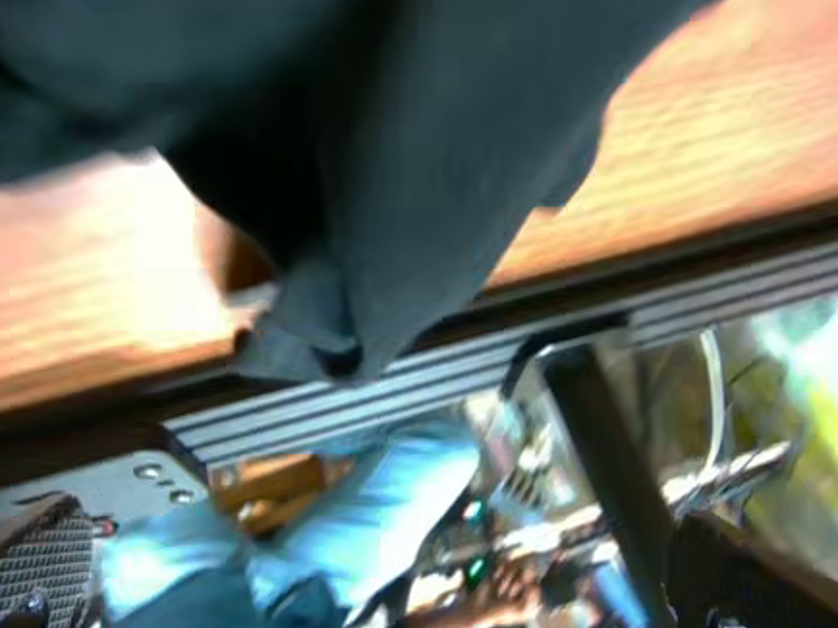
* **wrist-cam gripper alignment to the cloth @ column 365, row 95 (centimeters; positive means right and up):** -0.2, 6.0
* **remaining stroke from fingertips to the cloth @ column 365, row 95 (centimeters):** 2.8
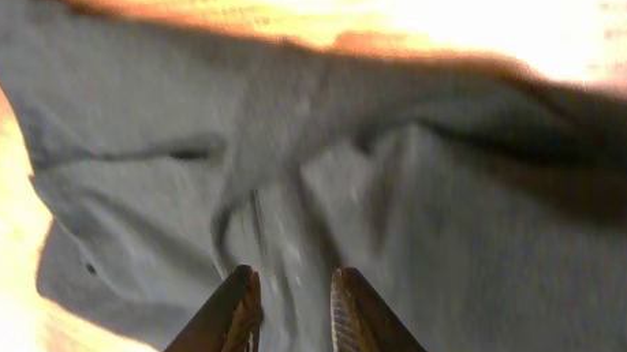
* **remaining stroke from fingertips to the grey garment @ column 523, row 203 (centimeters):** 4.0
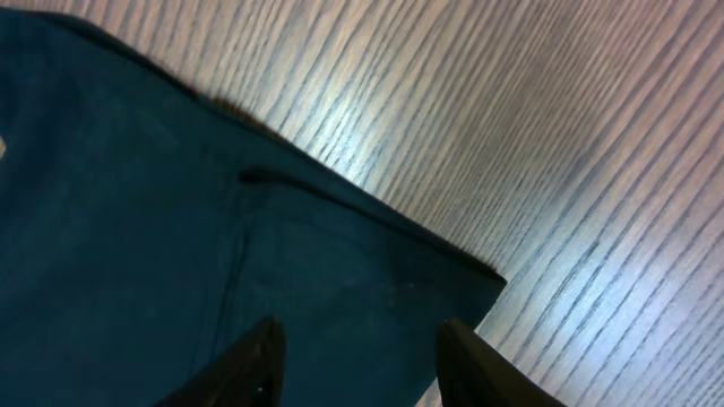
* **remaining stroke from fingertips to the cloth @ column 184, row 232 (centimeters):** 12.2
